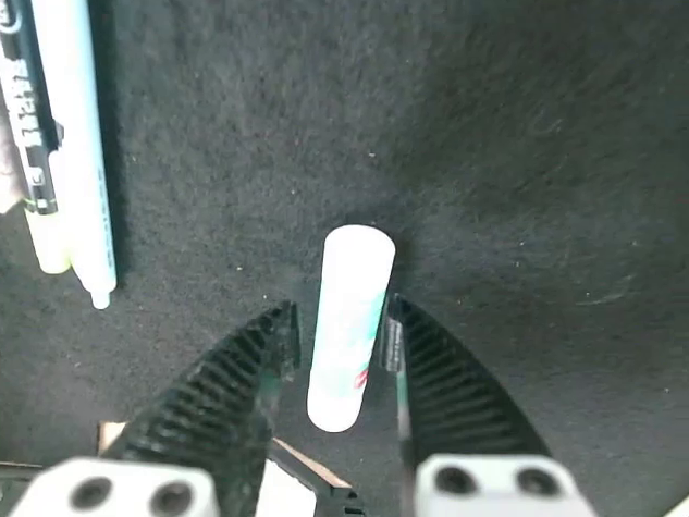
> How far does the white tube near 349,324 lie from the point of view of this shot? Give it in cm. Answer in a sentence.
The camera is separated from the white tube near 349,324 by 14.5 cm.
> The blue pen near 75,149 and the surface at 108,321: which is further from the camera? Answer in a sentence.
When the blue pen near 75,149 and the surface at 108,321 are compared by camera distance, the farther is the surface at 108,321.
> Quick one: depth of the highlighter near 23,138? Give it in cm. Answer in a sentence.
The camera is separated from the highlighter near 23,138 by 13.0 cm.
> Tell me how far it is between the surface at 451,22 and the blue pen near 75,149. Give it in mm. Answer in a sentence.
The segment joining the surface at 451,22 and the blue pen near 75,149 has a length of 99 mm.
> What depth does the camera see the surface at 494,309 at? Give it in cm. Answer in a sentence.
The surface at 494,309 sits 16.3 cm from the camera.
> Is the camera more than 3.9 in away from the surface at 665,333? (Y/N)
Y
